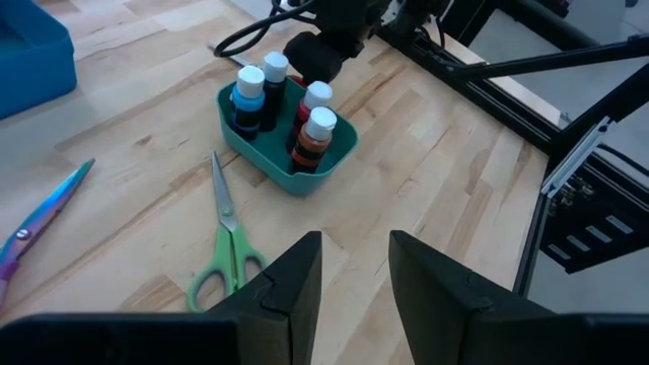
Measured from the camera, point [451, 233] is 42.7 cm away.
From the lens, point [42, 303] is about 26.0 cm away.
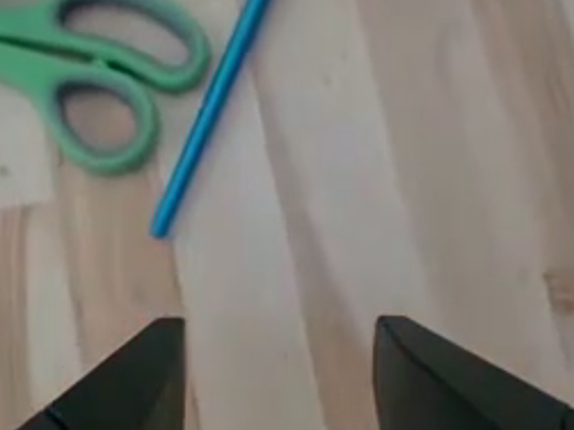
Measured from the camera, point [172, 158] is 29.2 cm away.
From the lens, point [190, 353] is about 28.1 cm away.
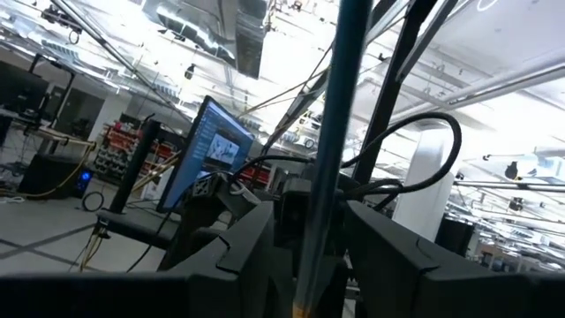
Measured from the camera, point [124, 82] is 514.3 cm away.
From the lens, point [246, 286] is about 6.3 cm away.
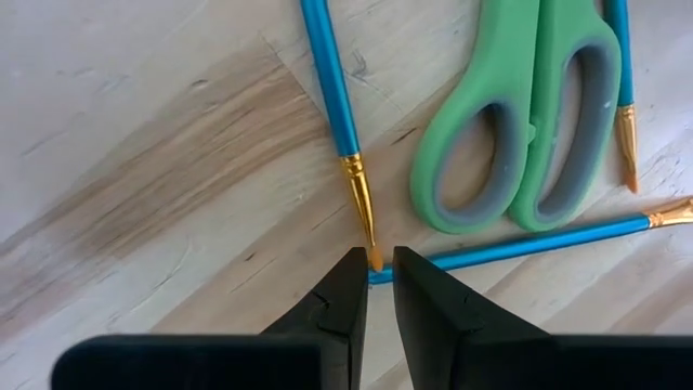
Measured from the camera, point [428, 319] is 7.4 cm away.
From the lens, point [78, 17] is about 7.2 cm away.
